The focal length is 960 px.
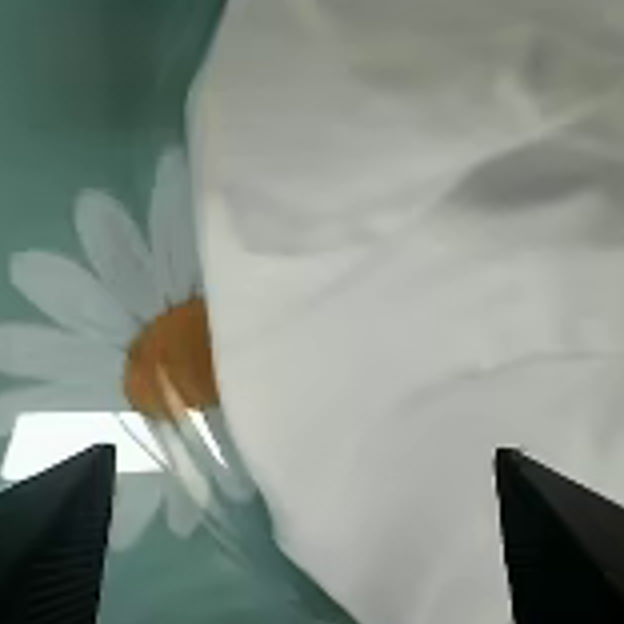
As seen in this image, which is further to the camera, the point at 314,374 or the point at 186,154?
the point at 314,374

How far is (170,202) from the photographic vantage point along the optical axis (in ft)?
0.77

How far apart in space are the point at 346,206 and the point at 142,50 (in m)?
0.08

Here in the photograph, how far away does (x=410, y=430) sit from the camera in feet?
1.06

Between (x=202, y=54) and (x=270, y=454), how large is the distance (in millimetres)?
122

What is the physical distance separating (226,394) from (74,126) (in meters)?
0.09

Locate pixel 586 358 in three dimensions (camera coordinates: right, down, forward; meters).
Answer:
(0.105, 0.018, 0.367)

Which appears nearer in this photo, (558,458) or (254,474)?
(254,474)

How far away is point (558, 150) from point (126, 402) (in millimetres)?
160

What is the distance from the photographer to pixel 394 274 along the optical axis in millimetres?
288

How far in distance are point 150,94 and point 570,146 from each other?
152 millimetres

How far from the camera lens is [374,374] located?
30.1 cm

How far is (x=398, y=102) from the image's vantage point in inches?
10.38

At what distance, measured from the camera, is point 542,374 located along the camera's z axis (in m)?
0.36

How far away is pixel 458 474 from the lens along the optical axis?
351 millimetres

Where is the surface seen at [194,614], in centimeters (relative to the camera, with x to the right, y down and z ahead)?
(-3.7, 9.5, 30.1)

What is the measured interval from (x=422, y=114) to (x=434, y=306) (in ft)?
0.21

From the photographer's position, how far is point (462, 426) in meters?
0.34

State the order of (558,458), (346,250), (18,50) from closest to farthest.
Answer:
1. (18,50)
2. (346,250)
3. (558,458)

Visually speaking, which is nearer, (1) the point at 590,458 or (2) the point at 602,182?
(2) the point at 602,182

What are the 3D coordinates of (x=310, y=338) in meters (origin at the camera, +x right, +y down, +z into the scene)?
(-0.001, 0.008, 0.279)

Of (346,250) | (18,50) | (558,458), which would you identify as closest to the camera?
(18,50)

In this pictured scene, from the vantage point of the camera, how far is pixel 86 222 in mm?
223
